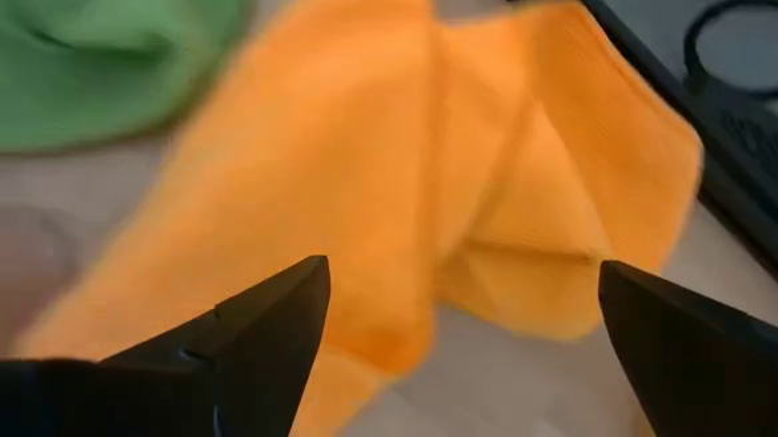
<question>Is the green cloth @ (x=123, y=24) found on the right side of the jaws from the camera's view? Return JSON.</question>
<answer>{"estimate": false}</answer>
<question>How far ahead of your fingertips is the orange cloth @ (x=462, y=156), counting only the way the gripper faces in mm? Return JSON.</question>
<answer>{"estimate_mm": 54}</answer>
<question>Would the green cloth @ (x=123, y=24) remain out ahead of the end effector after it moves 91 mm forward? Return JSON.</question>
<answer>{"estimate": false}</answer>
